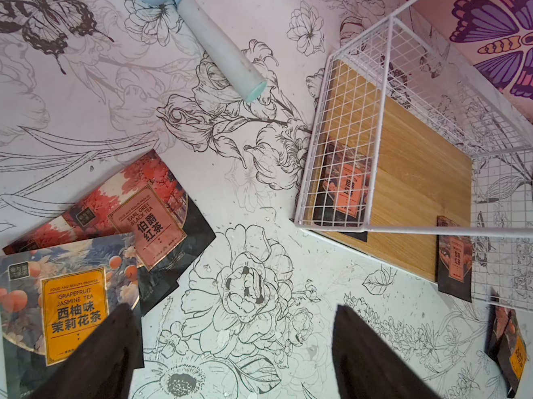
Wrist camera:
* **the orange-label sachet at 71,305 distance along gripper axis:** 5.8 cm
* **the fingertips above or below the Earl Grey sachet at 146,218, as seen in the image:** Below
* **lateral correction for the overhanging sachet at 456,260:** Right
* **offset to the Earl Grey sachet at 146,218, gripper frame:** 6.9 cm left; 3.9 cm down; 10.7 cm forward
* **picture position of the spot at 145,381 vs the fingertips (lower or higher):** Lower
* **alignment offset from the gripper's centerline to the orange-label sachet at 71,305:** 10.8 cm left; 6.9 cm down
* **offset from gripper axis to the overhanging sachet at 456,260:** 28.9 cm right; 17.6 cm down
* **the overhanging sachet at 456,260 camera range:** 35.5 cm
